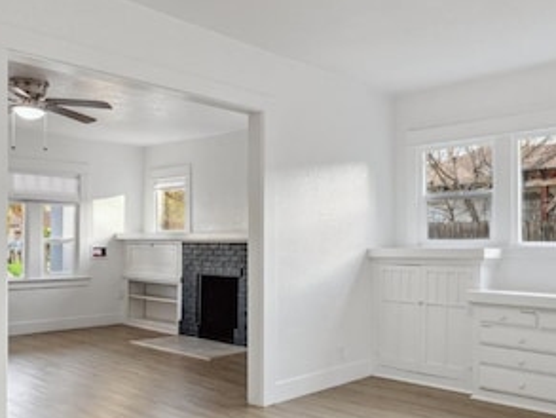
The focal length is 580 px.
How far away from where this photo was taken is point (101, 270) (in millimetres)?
9083

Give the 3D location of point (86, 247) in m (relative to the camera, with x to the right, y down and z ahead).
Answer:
(-2.74, 0.59, 8.97)

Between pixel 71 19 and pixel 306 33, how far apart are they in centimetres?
153

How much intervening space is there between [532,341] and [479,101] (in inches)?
87.8

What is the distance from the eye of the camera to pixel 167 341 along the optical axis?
25.0 feet

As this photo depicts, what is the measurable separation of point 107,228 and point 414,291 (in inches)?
219

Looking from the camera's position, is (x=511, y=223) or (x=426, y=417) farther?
(x=511, y=223)

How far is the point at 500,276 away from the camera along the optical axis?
4.87 metres

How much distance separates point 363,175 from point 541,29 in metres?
2.12

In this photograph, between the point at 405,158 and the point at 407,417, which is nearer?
the point at 407,417

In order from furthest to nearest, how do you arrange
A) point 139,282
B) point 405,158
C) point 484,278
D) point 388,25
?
point 139,282, point 405,158, point 484,278, point 388,25

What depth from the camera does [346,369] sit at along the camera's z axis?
5.17 meters

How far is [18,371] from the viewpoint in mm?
5957

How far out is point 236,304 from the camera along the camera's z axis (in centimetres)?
754

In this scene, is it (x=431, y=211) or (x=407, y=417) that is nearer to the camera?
(x=407, y=417)

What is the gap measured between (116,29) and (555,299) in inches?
138

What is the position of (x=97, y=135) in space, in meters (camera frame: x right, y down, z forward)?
(-2.48, -1.02, 8.70)

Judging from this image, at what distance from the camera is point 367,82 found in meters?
5.43

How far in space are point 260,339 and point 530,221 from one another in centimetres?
254

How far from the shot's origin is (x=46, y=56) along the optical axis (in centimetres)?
345

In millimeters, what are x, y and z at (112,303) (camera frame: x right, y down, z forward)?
(-2433, 1438, 9152)

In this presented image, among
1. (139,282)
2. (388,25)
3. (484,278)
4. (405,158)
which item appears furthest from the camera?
(139,282)

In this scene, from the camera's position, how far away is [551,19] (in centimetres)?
367
